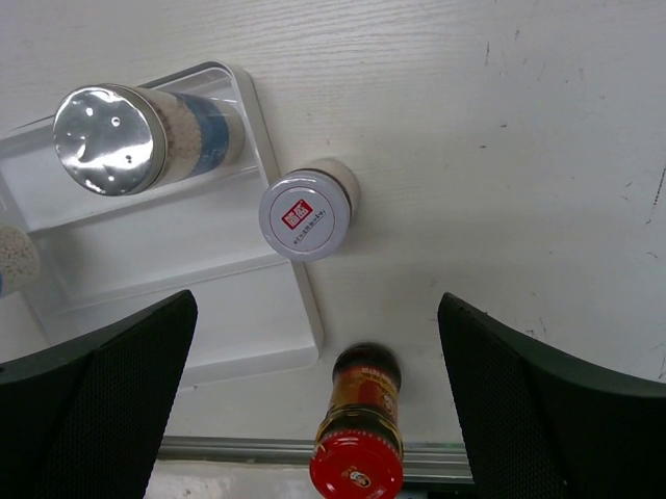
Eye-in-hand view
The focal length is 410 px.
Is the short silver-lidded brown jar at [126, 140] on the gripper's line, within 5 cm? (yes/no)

no

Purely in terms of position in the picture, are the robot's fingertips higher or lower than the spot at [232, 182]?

lower

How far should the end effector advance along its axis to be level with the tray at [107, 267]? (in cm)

16.6 cm

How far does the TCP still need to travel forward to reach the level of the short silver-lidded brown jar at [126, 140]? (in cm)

9.7 cm

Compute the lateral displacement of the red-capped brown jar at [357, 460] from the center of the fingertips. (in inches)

right by 0.9 in

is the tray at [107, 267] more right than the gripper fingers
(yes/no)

no

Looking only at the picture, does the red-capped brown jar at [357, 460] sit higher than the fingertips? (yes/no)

no

